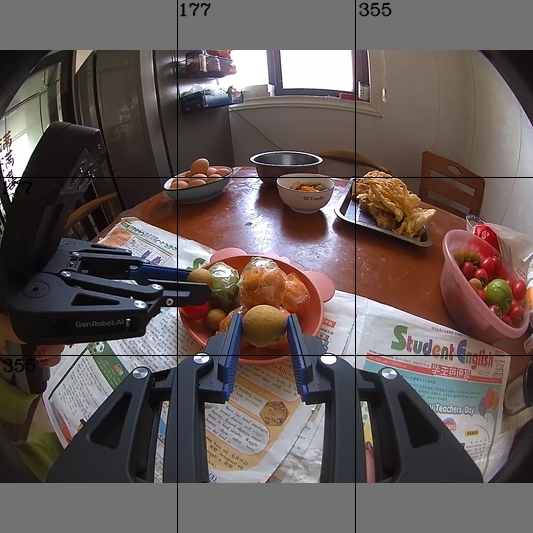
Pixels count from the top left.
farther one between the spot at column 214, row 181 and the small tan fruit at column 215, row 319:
The spot at column 214, row 181
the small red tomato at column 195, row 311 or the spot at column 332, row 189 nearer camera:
The small red tomato at column 195, row 311
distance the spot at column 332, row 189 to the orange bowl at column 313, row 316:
0.25 m
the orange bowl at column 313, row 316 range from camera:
0.19 m
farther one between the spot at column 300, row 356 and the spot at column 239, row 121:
The spot at column 239, row 121
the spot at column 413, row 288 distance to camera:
0.23 m
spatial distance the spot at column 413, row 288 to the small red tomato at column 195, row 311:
0.28 m
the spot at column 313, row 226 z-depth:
0.35 m
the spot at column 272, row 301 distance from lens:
0.17 m
